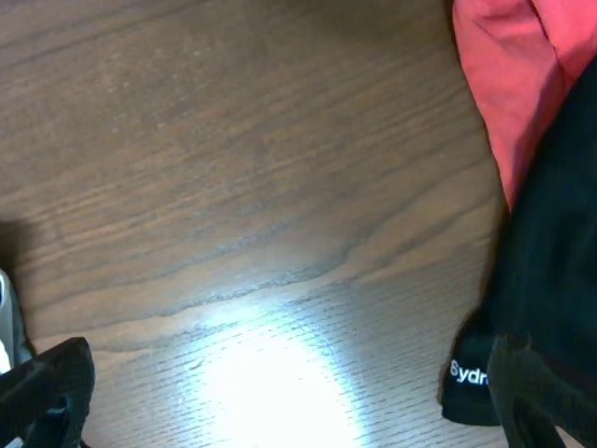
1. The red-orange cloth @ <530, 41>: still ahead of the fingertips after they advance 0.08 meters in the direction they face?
yes
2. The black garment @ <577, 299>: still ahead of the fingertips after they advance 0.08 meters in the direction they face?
yes
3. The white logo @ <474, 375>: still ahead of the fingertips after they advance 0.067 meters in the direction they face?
yes
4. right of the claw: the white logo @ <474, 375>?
yes
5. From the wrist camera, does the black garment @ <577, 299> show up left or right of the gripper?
Right, as far as I can tell.
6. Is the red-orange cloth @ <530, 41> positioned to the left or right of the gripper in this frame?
Right!
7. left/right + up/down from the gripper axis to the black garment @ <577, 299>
The in-plane displacement from the gripper axis to the black garment @ <577, 299> amounts to 0.173 meters right and 0.070 meters down.
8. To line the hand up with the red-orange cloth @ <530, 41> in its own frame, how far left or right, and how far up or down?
Move the gripper 0.137 meters right and 0.070 meters up.
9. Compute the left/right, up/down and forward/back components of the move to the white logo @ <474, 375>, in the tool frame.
The hand-frame displacement from the fingertips to the white logo @ <474, 375> is 0.117 meters right, 0.121 meters down and 0.119 meters forward.
